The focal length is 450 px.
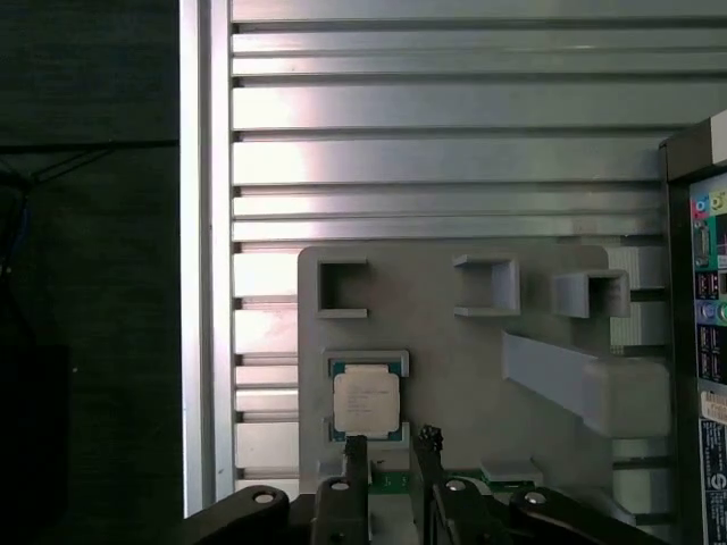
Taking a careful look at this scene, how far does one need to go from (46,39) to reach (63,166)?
0.411 metres

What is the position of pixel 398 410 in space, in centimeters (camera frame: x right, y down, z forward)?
(2.4, 8.6, 29.5)

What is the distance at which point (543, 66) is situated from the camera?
323mm

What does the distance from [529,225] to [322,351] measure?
172 mm

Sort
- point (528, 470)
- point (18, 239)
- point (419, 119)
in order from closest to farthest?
point (528, 470)
point (419, 119)
point (18, 239)

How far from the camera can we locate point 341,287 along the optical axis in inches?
12.35

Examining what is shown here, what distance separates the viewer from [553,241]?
1.053 ft

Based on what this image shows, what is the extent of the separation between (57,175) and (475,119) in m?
1.107

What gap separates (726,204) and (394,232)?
208mm

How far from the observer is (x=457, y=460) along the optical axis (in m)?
0.309

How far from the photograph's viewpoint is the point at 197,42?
32.1 cm

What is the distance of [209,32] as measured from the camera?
32.5 cm

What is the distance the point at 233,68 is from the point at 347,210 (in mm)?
132

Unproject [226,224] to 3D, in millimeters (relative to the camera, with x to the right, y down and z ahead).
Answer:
(-96, -39, 319)

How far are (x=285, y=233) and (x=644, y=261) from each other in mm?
258

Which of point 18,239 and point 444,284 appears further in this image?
point 18,239

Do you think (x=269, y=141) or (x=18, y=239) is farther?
(x=18, y=239)

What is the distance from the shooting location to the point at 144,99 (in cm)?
117.3

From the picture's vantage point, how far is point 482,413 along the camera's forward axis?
0.311 meters

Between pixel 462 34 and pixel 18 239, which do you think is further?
pixel 18 239

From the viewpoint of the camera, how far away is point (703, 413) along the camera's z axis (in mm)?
296

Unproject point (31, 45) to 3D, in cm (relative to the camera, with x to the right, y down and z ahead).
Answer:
(-88.0, -61.9, 118.4)

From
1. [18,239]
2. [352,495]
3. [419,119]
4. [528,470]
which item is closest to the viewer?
[352,495]
